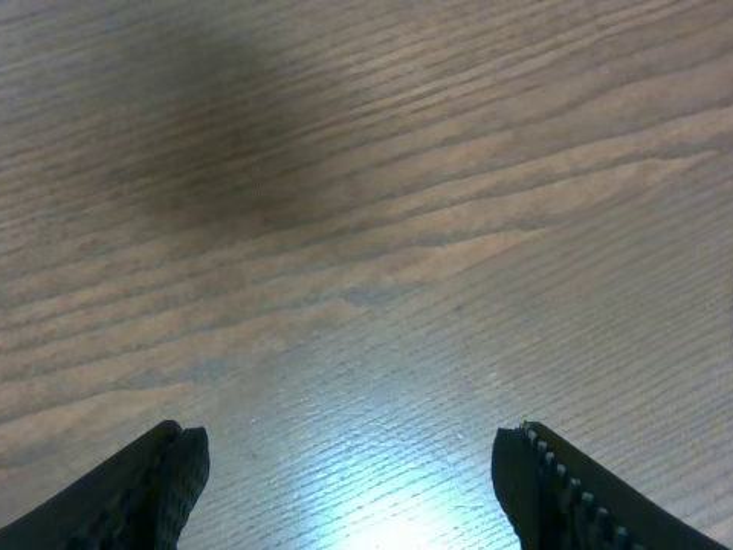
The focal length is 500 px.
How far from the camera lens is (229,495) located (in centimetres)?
22.3

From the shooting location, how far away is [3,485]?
0.693ft

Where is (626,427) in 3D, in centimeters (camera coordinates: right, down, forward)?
(12.9, 7.6, 24.8)

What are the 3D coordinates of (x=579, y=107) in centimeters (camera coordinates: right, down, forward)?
(11.0, -8.7, 25.9)

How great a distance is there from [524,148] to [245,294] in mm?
156

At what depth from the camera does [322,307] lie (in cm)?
23.4

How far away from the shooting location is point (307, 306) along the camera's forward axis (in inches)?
9.19

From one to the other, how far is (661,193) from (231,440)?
9.78 inches

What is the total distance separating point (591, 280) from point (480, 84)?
0.373ft

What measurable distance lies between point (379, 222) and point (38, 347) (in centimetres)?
16.6

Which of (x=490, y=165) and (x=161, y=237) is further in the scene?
(x=490, y=165)

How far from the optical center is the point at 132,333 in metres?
0.223

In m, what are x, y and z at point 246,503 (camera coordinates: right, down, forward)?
(-0.055, 0.104, 0.223)

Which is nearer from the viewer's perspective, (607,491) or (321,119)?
(607,491)

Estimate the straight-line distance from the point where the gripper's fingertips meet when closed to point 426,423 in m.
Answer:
0.149

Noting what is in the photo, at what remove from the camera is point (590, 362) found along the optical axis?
24.8cm

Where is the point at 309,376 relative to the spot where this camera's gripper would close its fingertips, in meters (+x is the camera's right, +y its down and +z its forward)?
(-0.023, 0.014, 0.136)

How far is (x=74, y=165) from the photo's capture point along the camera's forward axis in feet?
0.739

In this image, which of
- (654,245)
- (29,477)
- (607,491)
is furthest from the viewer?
(654,245)

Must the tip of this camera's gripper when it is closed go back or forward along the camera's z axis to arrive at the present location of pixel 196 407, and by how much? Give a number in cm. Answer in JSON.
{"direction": "forward", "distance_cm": 12.9}

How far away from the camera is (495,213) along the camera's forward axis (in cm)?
24.8

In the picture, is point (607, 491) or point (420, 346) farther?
point (420, 346)

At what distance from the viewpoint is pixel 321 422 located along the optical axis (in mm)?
230

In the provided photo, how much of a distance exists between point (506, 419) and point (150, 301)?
17.7 centimetres

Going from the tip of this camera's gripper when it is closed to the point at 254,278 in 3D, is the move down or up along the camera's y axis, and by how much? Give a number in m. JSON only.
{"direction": "up", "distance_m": 0.032}

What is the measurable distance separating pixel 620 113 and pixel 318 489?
0.796 ft

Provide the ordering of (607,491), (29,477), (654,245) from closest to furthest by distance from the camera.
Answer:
(607,491)
(29,477)
(654,245)
